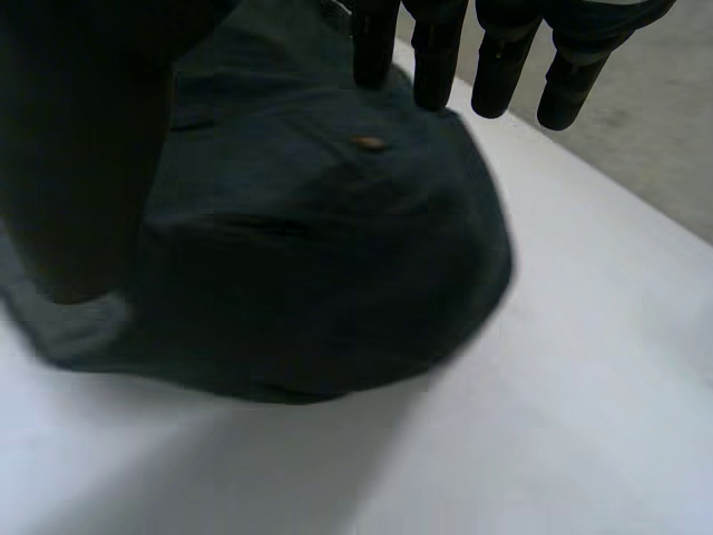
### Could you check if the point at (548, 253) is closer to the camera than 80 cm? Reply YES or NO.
YES.

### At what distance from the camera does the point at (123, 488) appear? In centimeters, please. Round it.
14 cm.

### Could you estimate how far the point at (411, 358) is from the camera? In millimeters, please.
222 mm.

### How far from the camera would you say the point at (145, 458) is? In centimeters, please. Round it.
15 cm.

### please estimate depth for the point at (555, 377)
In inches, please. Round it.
10 in.

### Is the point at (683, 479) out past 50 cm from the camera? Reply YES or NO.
NO.

